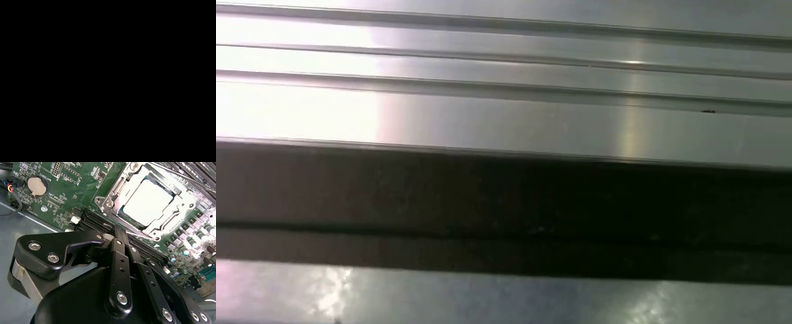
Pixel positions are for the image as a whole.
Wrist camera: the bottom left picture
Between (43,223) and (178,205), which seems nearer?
(178,205)

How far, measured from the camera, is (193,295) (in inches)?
8.51

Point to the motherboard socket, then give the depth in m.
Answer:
[111,199], 0.151 m

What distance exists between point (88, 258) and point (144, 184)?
9.6 cm

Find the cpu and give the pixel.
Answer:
[148,204]

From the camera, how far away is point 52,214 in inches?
6.76

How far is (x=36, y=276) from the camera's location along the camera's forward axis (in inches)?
2.72

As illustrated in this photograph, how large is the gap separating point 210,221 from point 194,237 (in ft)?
0.088

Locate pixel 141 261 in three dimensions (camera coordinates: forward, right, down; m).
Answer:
(0.110, 0.028, 0.016)

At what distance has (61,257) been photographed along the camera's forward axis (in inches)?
2.93

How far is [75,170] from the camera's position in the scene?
0.466 feet

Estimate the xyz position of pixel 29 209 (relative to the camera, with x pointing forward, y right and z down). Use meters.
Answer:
(0.169, -0.099, -0.042)

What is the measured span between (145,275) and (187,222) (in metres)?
0.121

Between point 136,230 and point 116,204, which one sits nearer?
point 116,204

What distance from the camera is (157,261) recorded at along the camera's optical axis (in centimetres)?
20.1

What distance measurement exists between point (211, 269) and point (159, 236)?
10.6 cm

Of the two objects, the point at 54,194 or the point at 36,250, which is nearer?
the point at 36,250

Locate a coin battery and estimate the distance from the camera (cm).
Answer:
(36, 185), 14.7 cm

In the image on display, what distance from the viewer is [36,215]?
0.173m

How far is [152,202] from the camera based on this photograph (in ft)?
0.487
